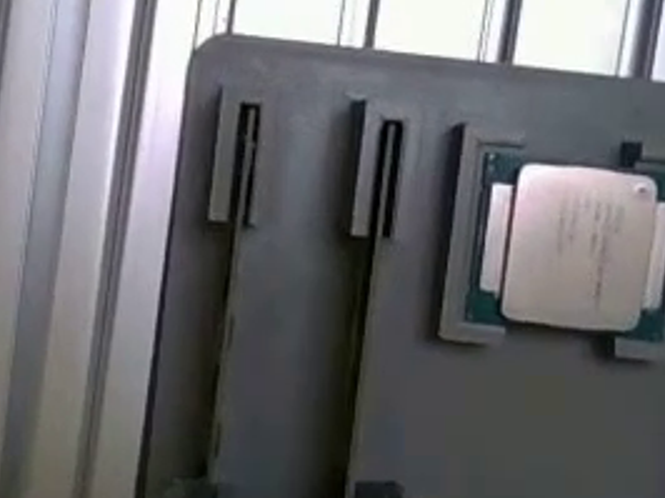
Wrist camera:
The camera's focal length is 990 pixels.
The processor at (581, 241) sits twenty-seven centimetres from the camera.
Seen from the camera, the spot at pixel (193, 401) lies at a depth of twenty-eight centimetres.
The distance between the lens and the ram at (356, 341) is twenty-seven centimetres.
